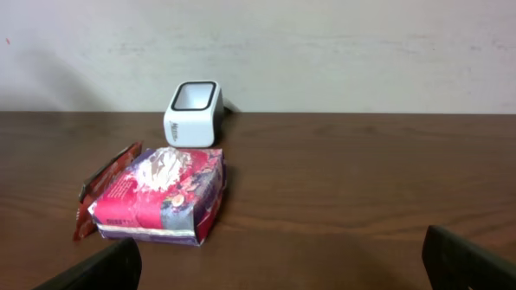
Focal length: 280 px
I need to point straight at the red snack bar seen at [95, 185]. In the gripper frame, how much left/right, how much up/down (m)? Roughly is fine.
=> It's 0.23 m left and 0.11 m down.
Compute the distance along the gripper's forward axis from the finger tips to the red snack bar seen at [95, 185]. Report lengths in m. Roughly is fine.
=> Roughly 0.24 m ahead of the tips.
